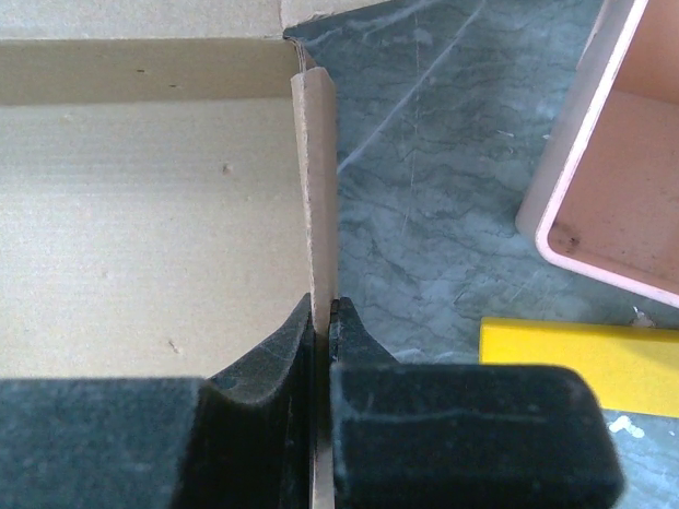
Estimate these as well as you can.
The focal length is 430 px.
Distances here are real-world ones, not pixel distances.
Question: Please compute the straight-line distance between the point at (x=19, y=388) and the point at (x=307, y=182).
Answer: 7.9 centimetres

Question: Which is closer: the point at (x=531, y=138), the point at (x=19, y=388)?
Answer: The point at (x=19, y=388)

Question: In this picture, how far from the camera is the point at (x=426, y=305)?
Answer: 18.7 centimetres

